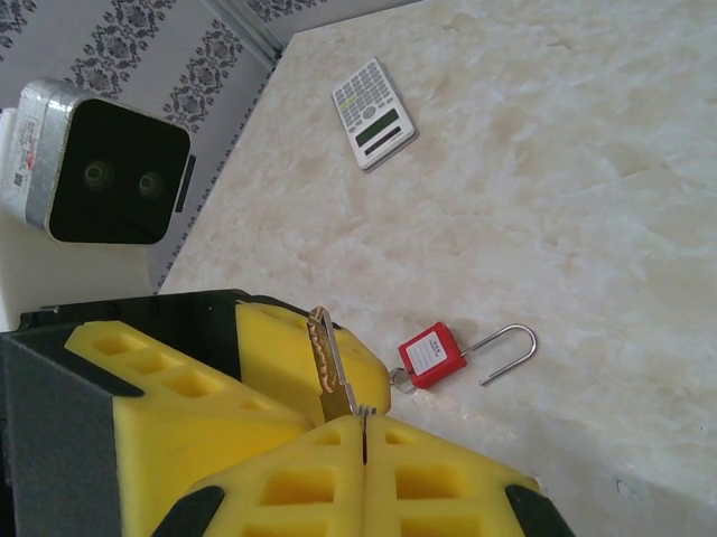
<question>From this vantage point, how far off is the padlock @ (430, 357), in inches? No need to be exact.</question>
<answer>14in.</answer>
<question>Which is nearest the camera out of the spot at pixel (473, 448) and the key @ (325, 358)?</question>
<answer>The key @ (325, 358).</answer>
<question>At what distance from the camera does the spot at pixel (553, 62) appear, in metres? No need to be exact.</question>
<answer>0.43m.</answer>
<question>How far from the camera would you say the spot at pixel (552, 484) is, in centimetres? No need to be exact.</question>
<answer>30cm.</answer>
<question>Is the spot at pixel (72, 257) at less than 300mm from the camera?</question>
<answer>Yep.</answer>
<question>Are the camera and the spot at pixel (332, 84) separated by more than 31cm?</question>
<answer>Yep.</answer>
